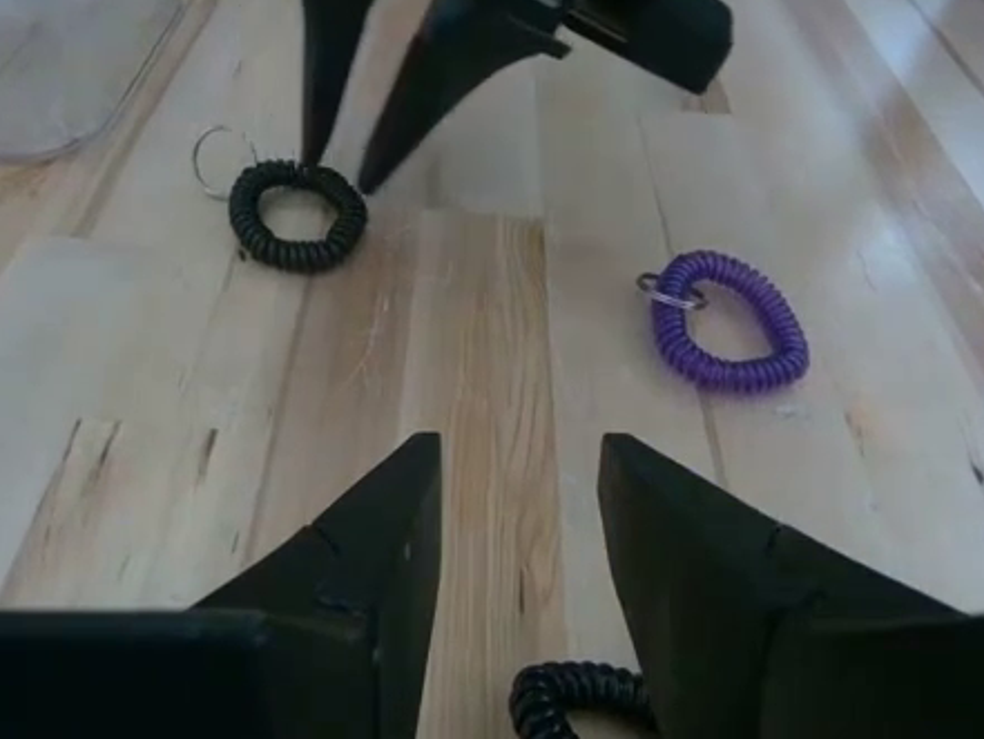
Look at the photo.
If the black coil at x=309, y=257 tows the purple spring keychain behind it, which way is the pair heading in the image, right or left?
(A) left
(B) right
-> A
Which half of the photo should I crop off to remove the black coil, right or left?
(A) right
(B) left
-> B
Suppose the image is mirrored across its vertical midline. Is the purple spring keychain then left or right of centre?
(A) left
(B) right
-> A
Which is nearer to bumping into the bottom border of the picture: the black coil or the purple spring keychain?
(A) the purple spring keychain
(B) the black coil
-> A
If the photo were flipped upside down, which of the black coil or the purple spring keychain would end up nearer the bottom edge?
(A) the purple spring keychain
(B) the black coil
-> B
